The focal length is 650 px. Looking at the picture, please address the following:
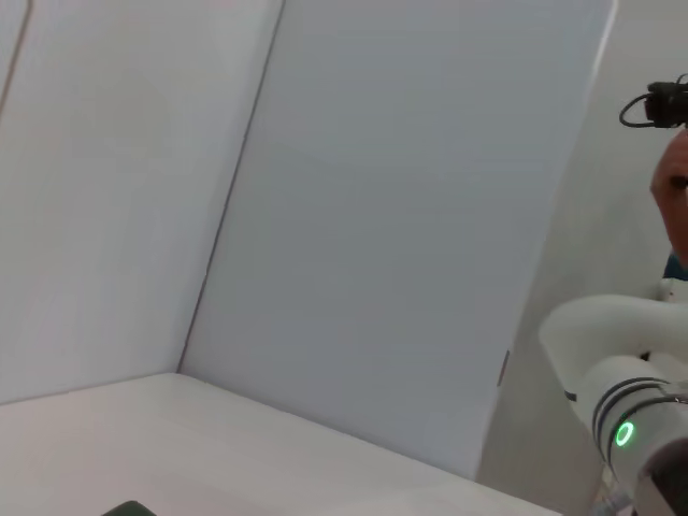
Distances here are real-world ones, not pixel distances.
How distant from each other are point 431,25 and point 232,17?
23.6 cm

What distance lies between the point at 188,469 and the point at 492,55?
562mm

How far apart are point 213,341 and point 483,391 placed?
1.113ft

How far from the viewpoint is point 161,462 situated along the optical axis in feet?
1.792

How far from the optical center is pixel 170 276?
762 mm

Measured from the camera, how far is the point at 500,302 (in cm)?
76.3

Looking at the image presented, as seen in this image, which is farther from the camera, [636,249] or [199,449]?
[636,249]

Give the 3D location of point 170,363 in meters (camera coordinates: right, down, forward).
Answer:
(-0.208, 0.129, 0.822)

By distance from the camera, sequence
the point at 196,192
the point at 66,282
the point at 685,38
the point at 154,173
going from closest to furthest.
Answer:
the point at 66,282 → the point at 154,173 → the point at 196,192 → the point at 685,38

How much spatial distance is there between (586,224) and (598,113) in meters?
0.282

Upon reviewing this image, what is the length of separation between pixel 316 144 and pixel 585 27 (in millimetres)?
337

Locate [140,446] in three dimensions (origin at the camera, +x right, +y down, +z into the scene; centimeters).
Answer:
(-16.9, 16.0, 56.8)

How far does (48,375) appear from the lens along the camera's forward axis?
1.995ft

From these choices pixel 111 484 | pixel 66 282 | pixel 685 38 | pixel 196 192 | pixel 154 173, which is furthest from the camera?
pixel 685 38

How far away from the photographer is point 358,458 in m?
0.710

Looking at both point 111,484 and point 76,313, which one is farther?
point 76,313

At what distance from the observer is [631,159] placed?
165.0 centimetres

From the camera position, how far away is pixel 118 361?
0.712 meters

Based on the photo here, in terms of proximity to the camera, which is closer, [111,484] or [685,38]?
[111,484]

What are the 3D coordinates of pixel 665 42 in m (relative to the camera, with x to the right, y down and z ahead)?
(0.818, -0.544, 1.643)

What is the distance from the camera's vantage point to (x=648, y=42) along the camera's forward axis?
1651mm

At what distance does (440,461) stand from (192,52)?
0.532m

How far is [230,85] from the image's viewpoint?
0.768 metres
